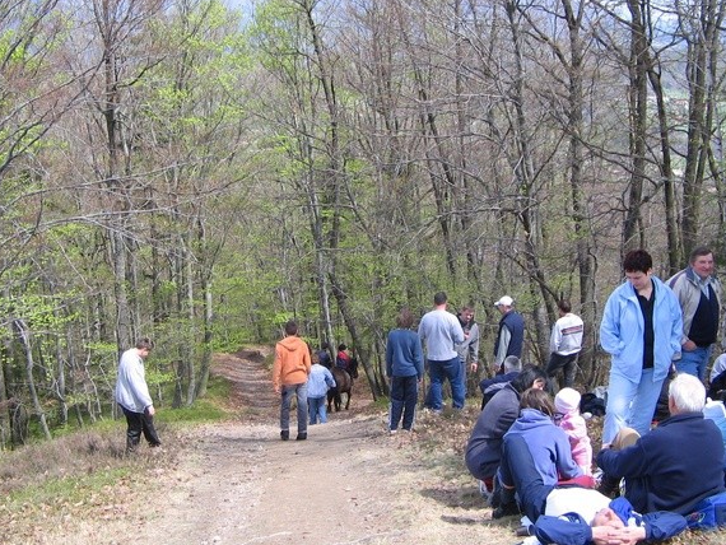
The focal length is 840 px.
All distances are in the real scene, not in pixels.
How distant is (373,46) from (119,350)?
10972mm

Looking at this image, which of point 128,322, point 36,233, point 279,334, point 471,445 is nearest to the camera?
point 471,445

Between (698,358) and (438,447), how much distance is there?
3.55m

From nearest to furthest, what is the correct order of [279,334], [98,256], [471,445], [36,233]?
[471,445] → [36,233] → [98,256] → [279,334]

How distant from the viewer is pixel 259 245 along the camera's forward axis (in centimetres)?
3121

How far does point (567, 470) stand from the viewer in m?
6.51

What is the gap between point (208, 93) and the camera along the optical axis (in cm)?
2771

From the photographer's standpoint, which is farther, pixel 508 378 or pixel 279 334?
pixel 279 334

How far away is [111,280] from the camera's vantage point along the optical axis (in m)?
25.8

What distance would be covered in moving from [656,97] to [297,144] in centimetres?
1402

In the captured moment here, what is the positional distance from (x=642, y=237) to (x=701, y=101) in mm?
3415

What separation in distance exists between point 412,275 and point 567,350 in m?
8.53

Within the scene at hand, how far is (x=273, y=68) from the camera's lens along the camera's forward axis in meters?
26.9

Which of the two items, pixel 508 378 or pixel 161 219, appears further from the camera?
pixel 161 219

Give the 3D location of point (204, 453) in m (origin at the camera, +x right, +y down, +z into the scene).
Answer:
(-2.45, 2.81, 13.06)

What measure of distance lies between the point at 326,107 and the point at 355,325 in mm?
6765

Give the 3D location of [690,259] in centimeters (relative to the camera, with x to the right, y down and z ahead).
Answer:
(324, -13, 834)

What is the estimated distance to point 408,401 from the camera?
1245 cm

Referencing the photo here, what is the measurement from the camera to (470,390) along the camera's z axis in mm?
21762

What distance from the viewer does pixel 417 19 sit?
16.9 m

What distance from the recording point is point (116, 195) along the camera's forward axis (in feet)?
52.2

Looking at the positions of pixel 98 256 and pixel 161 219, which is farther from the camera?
pixel 98 256

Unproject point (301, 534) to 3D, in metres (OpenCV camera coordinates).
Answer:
(-0.57, 2.41, 7.78)
